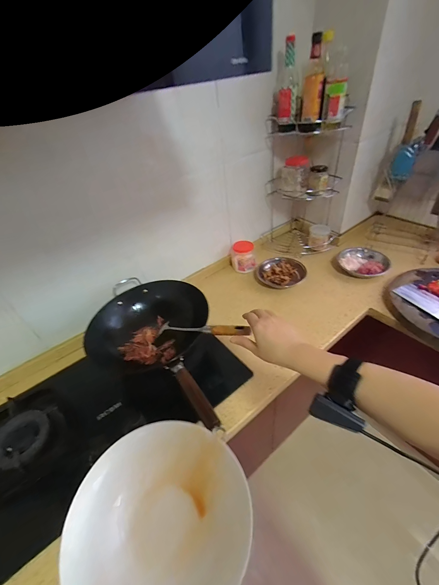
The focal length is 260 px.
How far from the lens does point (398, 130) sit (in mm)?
1045

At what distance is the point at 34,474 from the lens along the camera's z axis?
2.013ft

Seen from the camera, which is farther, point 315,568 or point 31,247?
point 315,568

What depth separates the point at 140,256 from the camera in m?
1.012

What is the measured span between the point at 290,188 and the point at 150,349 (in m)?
0.857

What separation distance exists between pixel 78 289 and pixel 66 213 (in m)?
0.259

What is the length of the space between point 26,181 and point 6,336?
0.469 m

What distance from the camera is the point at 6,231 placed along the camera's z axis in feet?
2.422

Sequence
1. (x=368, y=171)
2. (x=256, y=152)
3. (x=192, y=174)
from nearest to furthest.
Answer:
(x=192, y=174) → (x=256, y=152) → (x=368, y=171)

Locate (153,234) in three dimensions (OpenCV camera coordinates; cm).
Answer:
(-25.8, -22.6, 99.8)

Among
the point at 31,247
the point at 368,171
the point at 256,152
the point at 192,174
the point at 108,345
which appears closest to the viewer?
the point at 108,345

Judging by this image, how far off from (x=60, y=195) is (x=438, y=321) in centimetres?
122.9

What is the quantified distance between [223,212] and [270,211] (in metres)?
0.288

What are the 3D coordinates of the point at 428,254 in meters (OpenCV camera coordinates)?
(0.878, -0.160, 1.079)

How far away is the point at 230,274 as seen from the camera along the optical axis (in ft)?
3.663

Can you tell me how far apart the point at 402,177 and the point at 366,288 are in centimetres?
50.9

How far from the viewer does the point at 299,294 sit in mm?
999

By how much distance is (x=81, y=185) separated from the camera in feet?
2.685

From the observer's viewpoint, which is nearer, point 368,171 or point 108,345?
point 108,345

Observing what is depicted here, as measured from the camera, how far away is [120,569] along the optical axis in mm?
238

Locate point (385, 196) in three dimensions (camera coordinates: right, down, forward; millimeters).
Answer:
(730, -421, 1128)

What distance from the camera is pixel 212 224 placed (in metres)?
1.068

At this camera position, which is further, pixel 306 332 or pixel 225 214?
pixel 225 214
